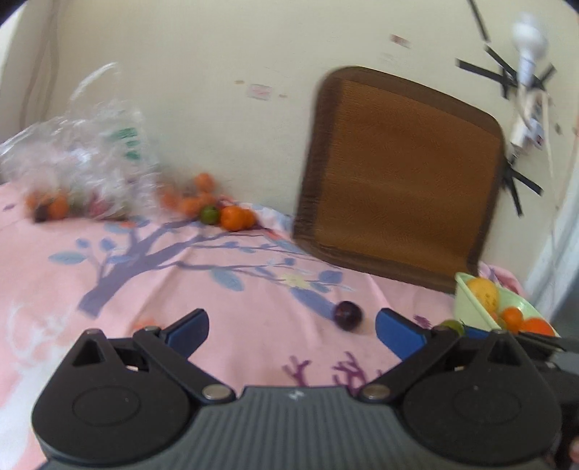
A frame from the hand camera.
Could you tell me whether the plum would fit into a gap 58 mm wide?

yes

